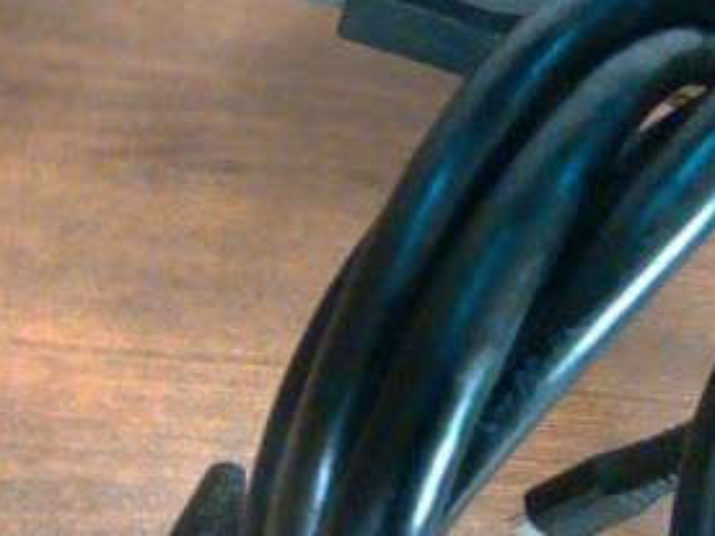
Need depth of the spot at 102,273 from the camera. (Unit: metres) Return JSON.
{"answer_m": 0.259}
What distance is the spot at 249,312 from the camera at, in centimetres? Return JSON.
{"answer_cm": 27.7}
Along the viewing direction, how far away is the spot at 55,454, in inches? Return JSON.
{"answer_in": 9.7}
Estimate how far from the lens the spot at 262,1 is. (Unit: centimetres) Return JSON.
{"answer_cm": 29.2}
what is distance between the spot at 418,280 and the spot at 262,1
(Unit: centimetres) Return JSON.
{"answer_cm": 24.7}
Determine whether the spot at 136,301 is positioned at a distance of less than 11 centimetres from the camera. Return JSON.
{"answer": false}
